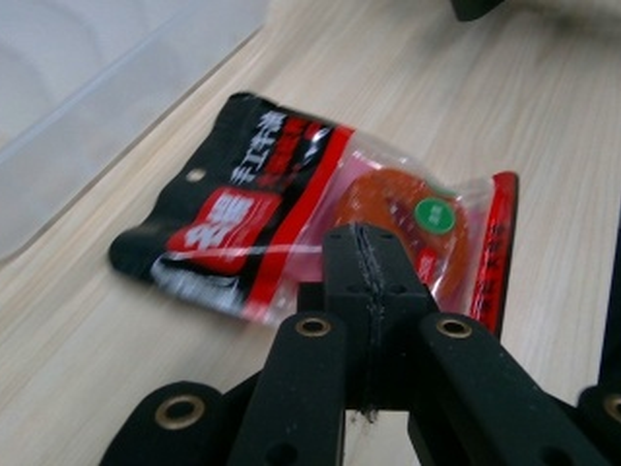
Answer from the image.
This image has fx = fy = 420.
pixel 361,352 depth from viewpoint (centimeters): 7.4
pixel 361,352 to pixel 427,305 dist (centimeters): 1.4
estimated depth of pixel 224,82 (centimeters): 23.2
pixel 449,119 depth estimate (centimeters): 24.0
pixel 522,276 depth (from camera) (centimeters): 19.2
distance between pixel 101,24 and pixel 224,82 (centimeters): 8.0
